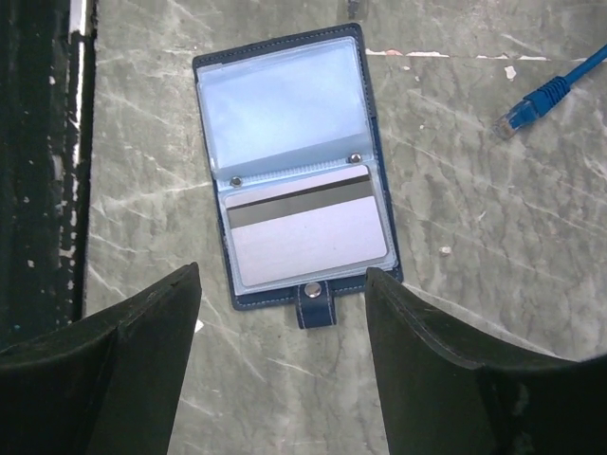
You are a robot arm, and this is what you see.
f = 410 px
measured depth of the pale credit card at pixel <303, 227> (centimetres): 23.9
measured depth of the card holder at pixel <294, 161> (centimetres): 23.7
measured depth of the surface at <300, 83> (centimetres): 23.5
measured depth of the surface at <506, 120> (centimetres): 23.6
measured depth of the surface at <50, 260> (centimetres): 26.0
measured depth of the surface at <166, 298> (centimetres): 11.0
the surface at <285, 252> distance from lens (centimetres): 23.9
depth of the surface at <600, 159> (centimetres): 24.2
